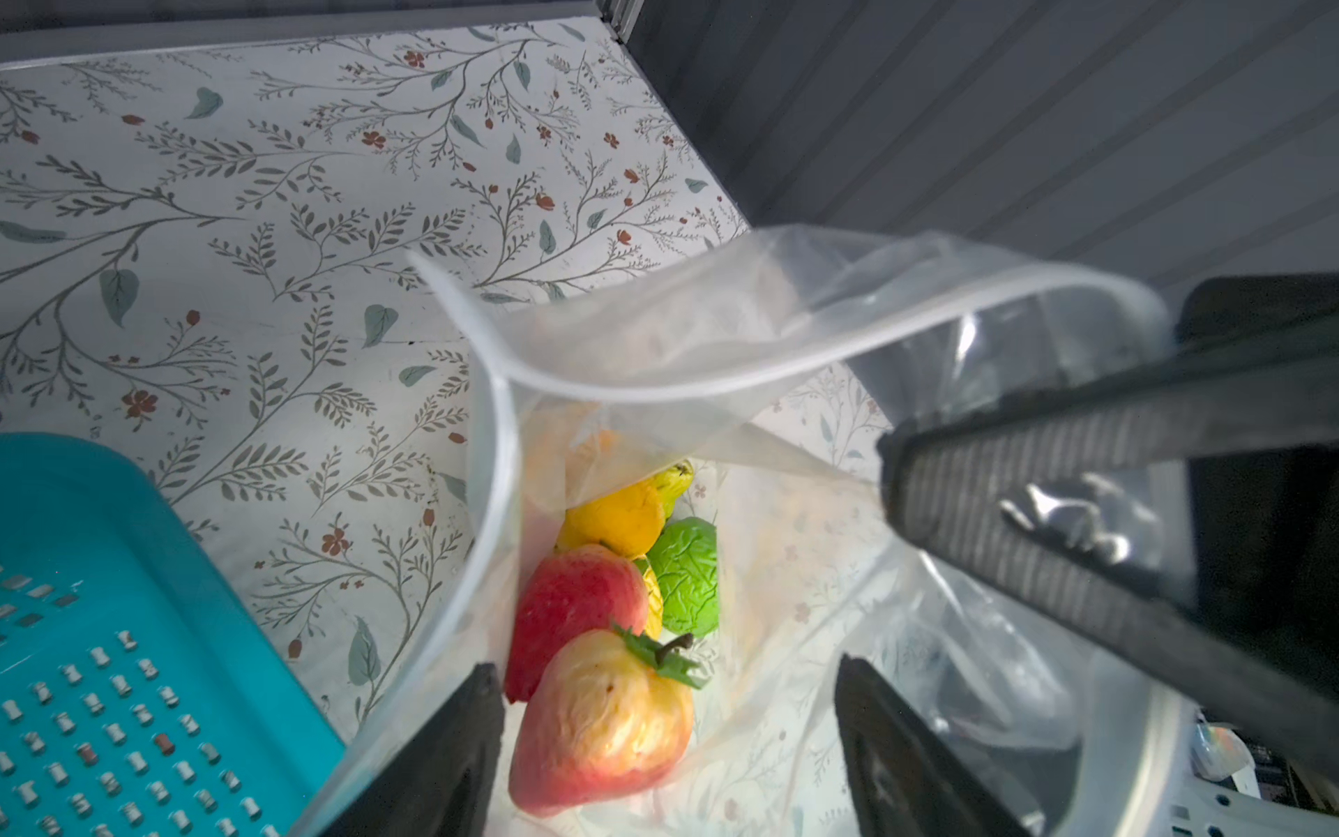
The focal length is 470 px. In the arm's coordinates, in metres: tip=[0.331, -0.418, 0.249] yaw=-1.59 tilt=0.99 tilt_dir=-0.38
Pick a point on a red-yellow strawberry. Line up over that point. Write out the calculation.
Red-yellow strawberry: pixel (602, 724)
Where the gripper would land: (547, 674)
Gap right in the picture ≈ 0.015 m
Gap up in the picture ≈ -0.014 m
Picture right, in the arm's axes = (cos(yaw), sin(yaw)) = (cos(-1.59), sin(-1.59)) = (-0.019, -1.000)
Picture up, in the arm's axes = (-sin(yaw), cos(yaw)) = (1.000, -0.019)
Move = gap right * picture right + gap up * picture up = 0.015 * (-0.019, -1.000) + (-0.014) * (1.000, -0.019) = (-0.014, -0.015) m
New position = tip + move = (0.331, -0.418) + (-0.014, -0.015) = (0.317, -0.433) m
Distance to move = sqrt((-0.014)^2 + (-0.015)^2) = 0.021 m
Lined up before moving (within 0.02 m)? 0.021 >= 0.02, so no
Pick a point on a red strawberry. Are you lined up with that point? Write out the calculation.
Red strawberry: pixel (572, 602)
Where the gripper would land: (547, 674)
Gap right in the picture ≈ 0.018 m
Gap up in the picture ≈ 0.025 m
Picture right, in the arm's axes = (cos(yaw), sin(yaw)) = (cos(-1.59), sin(-1.59)) = (-0.019, -1.000)
Picture up, in the arm's axes = (-sin(yaw), cos(yaw)) = (1.000, -0.019)
Move = gap right * picture right + gap up * picture up = 0.018 * (-0.019, -1.000) + 0.025 * (1.000, -0.019) = (0.025, -0.018) m
New position = tip + move = (0.331, -0.418) + (0.025, -0.018) = (0.356, -0.436) m
Distance to move = sqrt(0.025^2 + (-0.018)^2) = 0.031 m
Lined up (within 0.02 m)? 0.031 >= 0.02, so no
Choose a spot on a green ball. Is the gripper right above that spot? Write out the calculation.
Green ball: pixel (684, 572)
Where the gripper would land: (547, 674)
Gap right in the picture ≈ 0.112 m
Gap up in the picture ≈ 0.050 m
Picture right, in the arm's axes = (cos(yaw), sin(yaw)) = (cos(-1.59), sin(-1.59)) = (-0.019, -1.000)
Picture up, in the arm's axes = (-sin(yaw), cos(yaw)) = (1.000, -0.019)
Move = gap right * picture right + gap up * picture up = 0.112 * (-0.019, -1.000) + 0.050 * (1.000, -0.019) = (0.048, -0.113) m
New position = tip + move = (0.331, -0.418) + (0.048, -0.113) = (0.379, -0.531) m
Distance to move = sqrt(0.048^2 + (-0.113)^2) = 0.123 m
Lined up (within 0.02 m)? 0.123 >= 0.02, so no
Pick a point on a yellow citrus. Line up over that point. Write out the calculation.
Yellow citrus: pixel (616, 518)
Where the gripper would land: (547, 674)
Gap right in the picture ≈ 0.045 m
Gap up in the picture ≈ 0.068 m
Picture right, in the arm's axes = (cos(yaw), sin(yaw)) = (cos(-1.59), sin(-1.59)) = (-0.019, -1.000)
Picture up, in the arm's axes = (-sin(yaw), cos(yaw)) = (1.000, -0.019)
Move = gap right * picture right + gap up * picture up = 0.045 * (-0.019, -1.000) + 0.068 * (1.000, -0.019) = (0.067, -0.046) m
New position = tip + move = (0.331, -0.418) + (0.067, -0.046) = (0.398, -0.464) m
Distance to move = sqrt(0.067^2 + (-0.046)^2) = 0.081 m
Lined up before moving (within 0.02 m)? 0.081 >= 0.02, so no
